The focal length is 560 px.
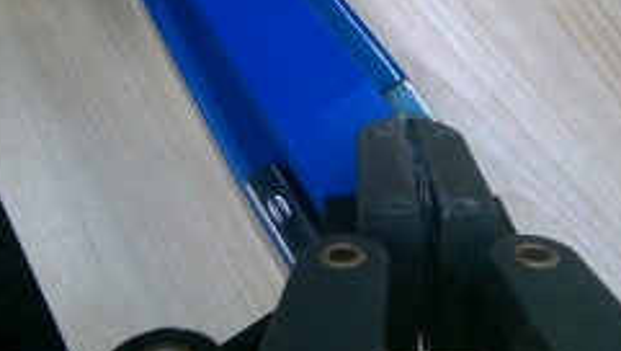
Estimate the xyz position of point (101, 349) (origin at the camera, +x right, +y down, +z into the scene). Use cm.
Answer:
(-5.8, 4.8, 16.4)

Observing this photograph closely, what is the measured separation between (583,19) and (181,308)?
148 millimetres

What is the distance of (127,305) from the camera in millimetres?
166

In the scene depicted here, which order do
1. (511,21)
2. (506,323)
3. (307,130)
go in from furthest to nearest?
1. (511,21)
2. (307,130)
3. (506,323)

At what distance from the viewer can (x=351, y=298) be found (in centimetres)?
6.4

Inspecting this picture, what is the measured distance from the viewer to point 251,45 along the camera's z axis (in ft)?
0.513

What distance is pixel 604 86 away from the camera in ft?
0.524

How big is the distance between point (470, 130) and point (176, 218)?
0.090 meters

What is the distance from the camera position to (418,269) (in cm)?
7.9

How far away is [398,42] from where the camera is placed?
0.559 ft

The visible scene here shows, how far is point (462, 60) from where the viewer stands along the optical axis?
6.56 inches

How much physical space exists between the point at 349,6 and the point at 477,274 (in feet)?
0.357

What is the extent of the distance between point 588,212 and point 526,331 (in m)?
0.108

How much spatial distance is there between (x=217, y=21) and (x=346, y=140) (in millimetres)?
53

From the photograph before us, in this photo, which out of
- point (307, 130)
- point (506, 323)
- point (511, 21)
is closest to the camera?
point (506, 323)

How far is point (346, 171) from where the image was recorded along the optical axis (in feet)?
0.432

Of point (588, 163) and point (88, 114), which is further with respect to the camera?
point (88, 114)

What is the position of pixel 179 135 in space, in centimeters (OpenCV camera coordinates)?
(-3.9, -1.2, 17.3)

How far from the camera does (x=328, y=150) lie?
5.59 inches

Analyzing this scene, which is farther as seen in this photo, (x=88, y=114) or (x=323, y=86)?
(x=88, y=114)

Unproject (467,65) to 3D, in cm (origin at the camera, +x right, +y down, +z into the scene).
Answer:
(4.8, -3.3, 16.6)

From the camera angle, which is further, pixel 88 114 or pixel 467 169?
pixel 88 114
